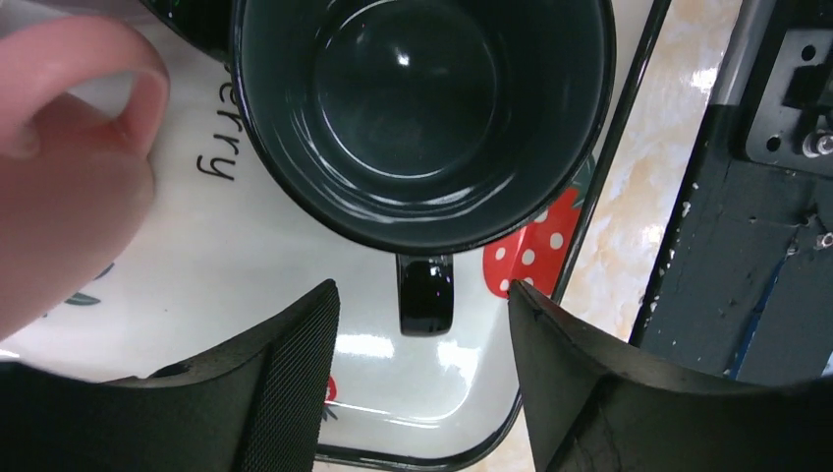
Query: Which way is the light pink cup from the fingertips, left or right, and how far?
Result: Should be 10.3 cm to the left.
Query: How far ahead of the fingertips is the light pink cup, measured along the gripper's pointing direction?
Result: 1.2 cm in the pointing direction.
